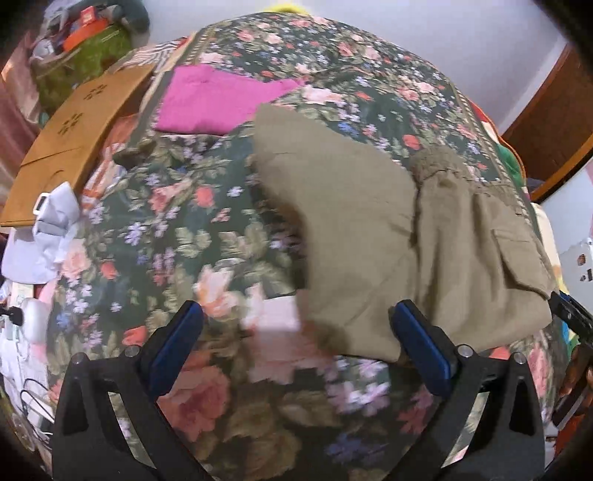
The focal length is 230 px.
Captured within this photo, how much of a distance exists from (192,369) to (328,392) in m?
0.075

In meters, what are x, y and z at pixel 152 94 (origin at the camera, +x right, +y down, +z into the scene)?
(-0.264, -0.262, 0.288)

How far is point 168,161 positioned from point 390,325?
0.913 feet

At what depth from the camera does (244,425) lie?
7.8 centimetres

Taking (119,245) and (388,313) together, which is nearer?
(388,313)

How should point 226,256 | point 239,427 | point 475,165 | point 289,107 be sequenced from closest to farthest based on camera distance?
point 239,427 → point 226,256 → point 289,107 → point 475,165

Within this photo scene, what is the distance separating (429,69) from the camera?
0.412 m

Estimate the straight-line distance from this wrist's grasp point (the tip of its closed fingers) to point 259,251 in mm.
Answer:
38

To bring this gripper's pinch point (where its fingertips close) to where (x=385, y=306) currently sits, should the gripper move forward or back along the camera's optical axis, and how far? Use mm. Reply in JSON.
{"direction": "back", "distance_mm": 25}

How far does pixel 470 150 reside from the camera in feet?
1.052

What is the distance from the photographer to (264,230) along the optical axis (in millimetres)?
150

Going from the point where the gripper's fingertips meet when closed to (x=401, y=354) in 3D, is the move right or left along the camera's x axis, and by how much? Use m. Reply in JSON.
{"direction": "right", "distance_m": 0.048}

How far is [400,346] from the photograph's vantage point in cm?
9.0

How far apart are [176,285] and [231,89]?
337mm

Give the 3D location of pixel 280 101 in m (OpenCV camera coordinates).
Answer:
(-0.022, -0.174, 0.250)

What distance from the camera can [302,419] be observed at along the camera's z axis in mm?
79

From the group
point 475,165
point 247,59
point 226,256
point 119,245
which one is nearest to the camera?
point 226,256

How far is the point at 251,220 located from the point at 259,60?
0.452 meters

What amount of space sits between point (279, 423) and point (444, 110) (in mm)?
593

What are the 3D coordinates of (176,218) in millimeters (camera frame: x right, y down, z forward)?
(-98, -16, 165)

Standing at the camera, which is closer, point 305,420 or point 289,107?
point 305,420

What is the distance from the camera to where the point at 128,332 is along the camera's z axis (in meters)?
0.141

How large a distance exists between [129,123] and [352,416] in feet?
1.880

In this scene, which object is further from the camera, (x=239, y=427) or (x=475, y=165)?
(x=475, y=165)

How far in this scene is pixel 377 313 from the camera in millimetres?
103

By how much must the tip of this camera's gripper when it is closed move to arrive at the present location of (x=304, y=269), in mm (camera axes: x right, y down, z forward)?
(4, -17, 0)

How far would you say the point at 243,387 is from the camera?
0.309 ft
